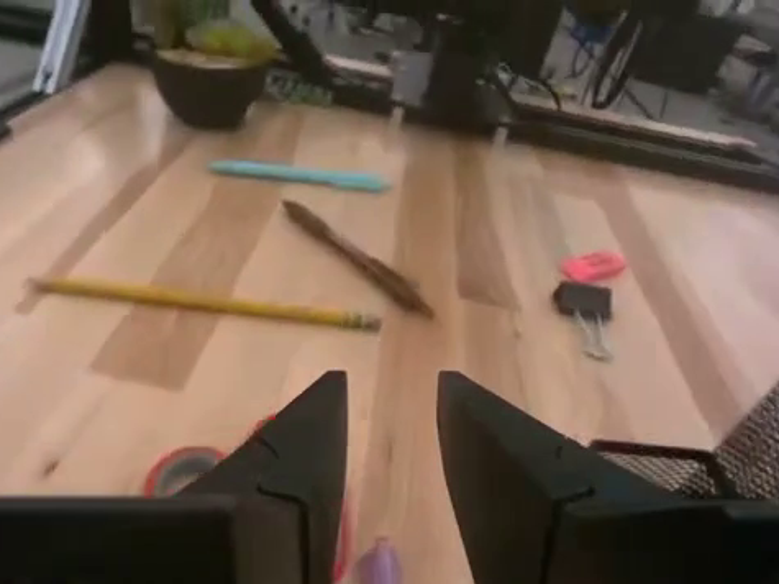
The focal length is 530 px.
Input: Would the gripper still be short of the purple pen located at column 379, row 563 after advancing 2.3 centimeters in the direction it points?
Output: yep
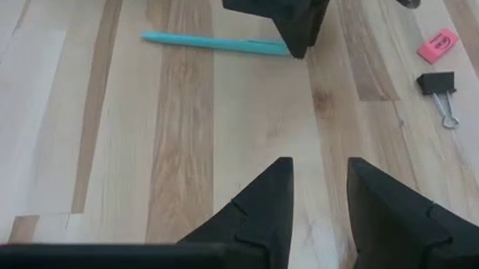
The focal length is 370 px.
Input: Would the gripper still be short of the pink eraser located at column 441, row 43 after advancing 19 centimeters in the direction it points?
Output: yep
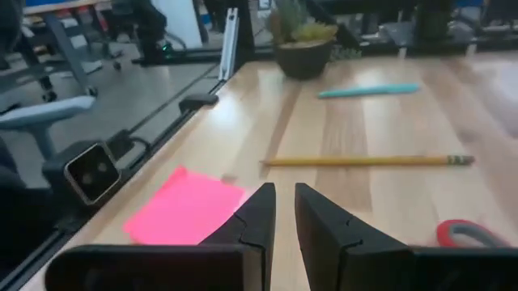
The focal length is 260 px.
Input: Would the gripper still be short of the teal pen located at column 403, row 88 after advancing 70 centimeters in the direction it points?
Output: nope
